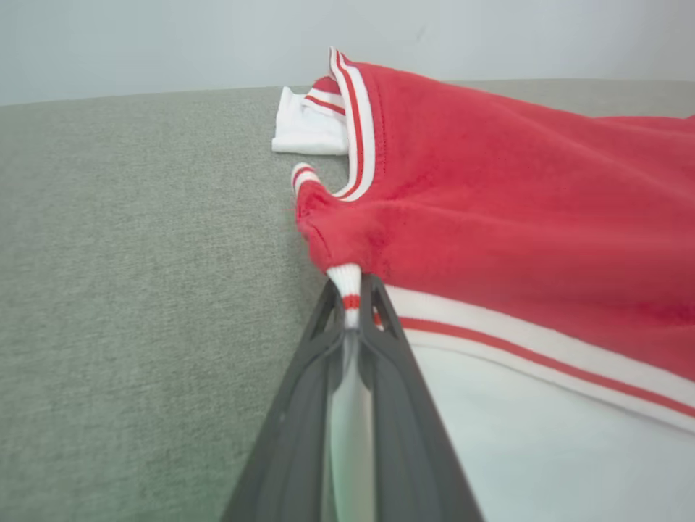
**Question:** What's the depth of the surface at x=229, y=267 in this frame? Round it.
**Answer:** 15 centimetres

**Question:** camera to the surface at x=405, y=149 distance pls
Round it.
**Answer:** 19 centimetres

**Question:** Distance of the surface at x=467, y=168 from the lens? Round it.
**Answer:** 18 centimetres

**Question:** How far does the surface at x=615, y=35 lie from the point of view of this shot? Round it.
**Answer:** 53 centimetres

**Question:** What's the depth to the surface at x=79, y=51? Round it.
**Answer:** 38 centimetres

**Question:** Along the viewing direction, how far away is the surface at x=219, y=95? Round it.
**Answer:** 29 centimetres

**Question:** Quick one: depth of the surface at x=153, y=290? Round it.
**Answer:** 14 centimetres

